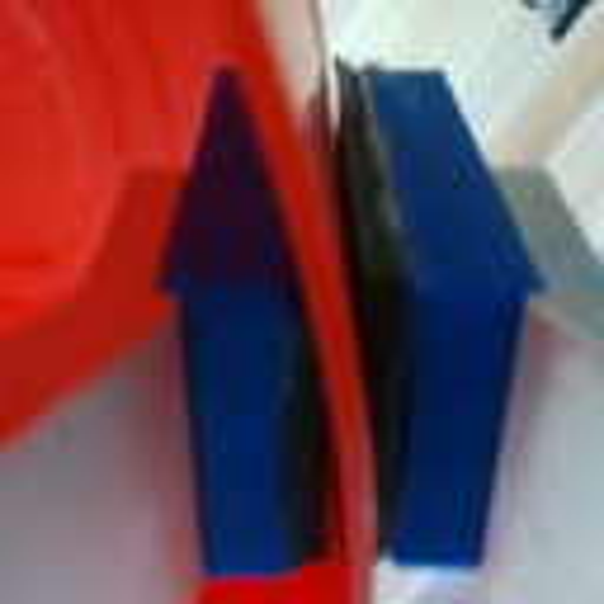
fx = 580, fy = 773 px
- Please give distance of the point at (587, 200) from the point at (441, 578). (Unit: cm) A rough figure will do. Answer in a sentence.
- The straight-line distance between the point at (587, 200) and the point at (441, 578) is 24 centimetres.
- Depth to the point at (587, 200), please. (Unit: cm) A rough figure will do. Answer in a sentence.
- The photo places the point at (587, 200) at a depth of 37 centimetres.
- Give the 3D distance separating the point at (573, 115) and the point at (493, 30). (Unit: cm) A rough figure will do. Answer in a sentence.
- Between the point at (573, 115) and the point at (493, 30), the distance is 7 centimetres.
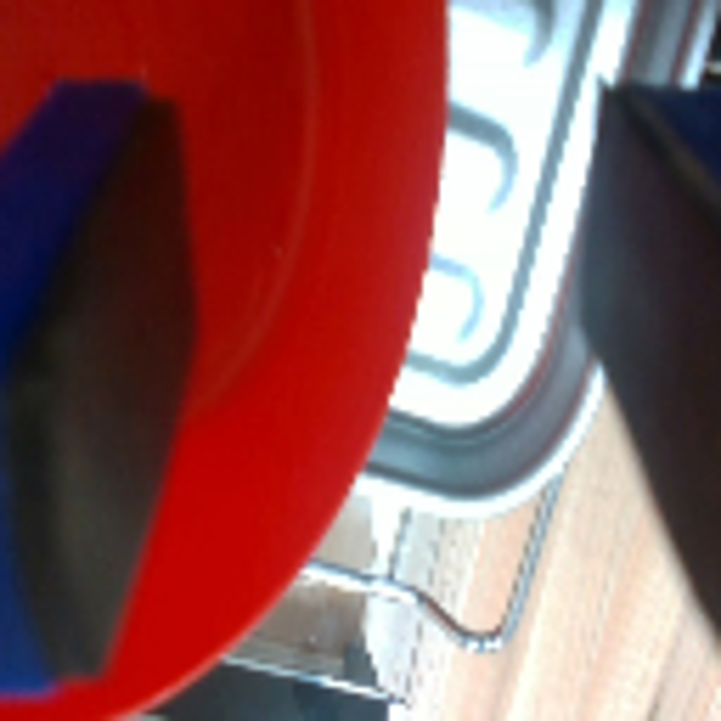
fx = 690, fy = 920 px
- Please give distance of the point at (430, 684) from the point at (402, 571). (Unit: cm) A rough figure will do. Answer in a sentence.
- The straight-line distance between the point at (430, 684) and the point at (402, 571) is 6 centimetres.
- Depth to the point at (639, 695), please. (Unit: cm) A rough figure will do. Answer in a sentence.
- The photo places the point at (639, 695) at a depth of 32 centimetres.
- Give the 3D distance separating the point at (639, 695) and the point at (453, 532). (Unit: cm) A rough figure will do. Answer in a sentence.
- Between the point at (639, 695) and the point at (453, 532), the distance is 11 centimetres.
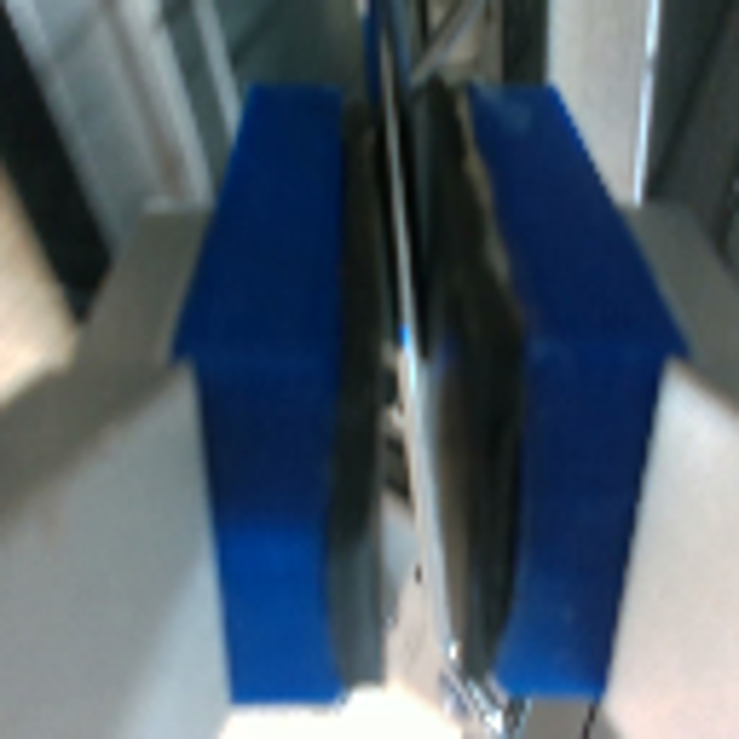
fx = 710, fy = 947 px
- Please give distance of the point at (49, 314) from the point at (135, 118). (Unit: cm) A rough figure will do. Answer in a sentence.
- The straight-line distance between the point at (49, 314) and the point at (135, 118) is 4 centimetres.
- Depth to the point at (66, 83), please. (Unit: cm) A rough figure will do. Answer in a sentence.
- The photo places the point at (66, 83) at a depth of 13 centimetres.
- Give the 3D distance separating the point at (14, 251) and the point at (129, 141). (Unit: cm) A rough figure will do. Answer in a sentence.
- Between the point at (14, 251) and the point at (129, 141), the distance is 3 centimetres.
